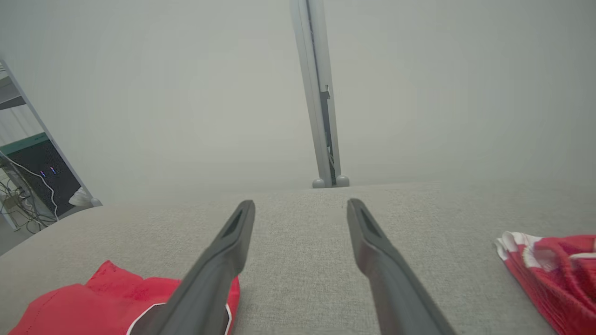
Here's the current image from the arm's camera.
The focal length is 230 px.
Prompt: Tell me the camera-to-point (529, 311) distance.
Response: 17.1 centimeters

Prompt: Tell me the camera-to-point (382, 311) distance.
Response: 6.9 centimeters

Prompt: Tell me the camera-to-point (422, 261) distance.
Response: 23.2 centimeters

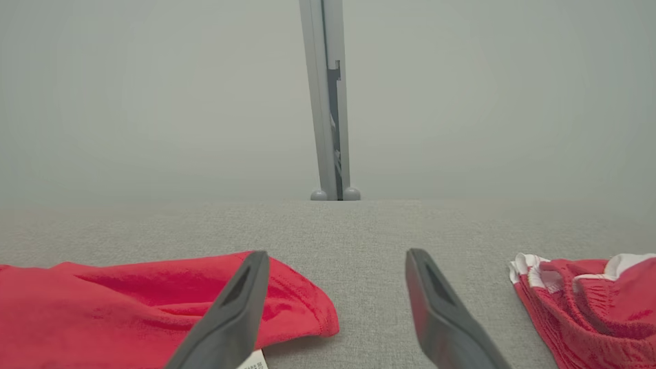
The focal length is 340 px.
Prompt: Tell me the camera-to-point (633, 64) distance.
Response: 60.0 centimeters

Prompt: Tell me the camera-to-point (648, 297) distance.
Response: 23.5 centimeters

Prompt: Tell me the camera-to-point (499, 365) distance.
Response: 6.5 centimeters

